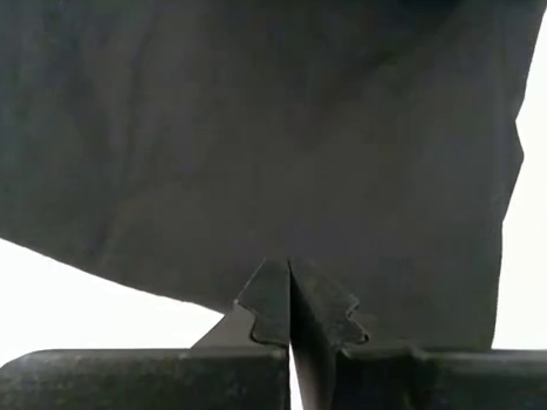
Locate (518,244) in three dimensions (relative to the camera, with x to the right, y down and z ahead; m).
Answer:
(0.114, 0.018, 0.185)

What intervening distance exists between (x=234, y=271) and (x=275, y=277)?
0.08 metres

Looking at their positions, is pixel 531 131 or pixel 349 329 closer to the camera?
pixel 349 329

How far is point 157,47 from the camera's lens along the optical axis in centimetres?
17.3

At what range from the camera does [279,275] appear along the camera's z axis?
0.286ft

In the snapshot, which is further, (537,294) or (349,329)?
(537,294)

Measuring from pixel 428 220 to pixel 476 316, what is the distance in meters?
0.05

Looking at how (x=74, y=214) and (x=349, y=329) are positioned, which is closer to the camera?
(x=349, y=329)

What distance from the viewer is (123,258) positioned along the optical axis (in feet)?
0.51

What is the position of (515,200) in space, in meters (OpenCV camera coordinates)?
(0.116, -0.002, 0.189)

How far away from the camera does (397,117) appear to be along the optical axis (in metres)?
0.18

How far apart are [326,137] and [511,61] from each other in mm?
106

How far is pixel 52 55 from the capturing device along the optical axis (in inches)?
6.42

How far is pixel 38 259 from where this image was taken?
0.491ft

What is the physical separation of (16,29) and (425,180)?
19.5cm

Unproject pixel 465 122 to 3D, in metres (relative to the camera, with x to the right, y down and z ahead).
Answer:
(0.092, -0.040, 0.188)

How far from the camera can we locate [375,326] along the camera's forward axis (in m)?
0.07

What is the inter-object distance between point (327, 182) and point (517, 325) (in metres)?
0.11

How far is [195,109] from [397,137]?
9.5cm

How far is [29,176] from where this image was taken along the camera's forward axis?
0.502 feet

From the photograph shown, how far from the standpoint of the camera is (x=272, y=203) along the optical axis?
6.58 inches
